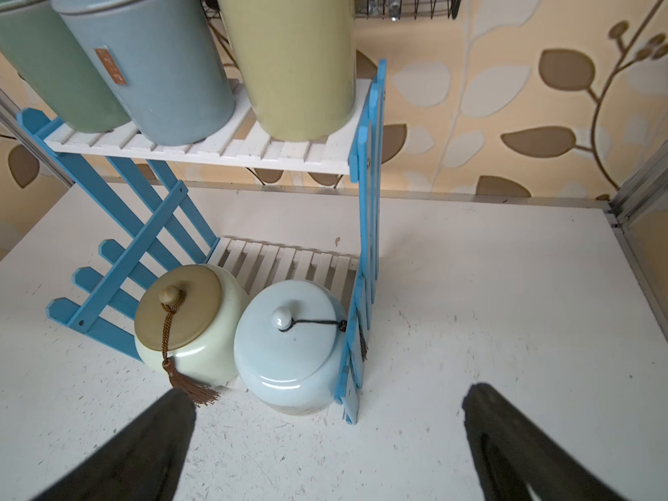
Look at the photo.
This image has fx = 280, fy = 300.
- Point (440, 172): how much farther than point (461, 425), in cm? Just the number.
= 18.8
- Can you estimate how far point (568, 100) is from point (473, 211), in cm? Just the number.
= 18.7
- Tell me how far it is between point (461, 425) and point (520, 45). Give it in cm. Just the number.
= 44.4
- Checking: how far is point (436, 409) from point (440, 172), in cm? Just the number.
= 36.7
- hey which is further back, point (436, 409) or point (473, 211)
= point (473, 211)
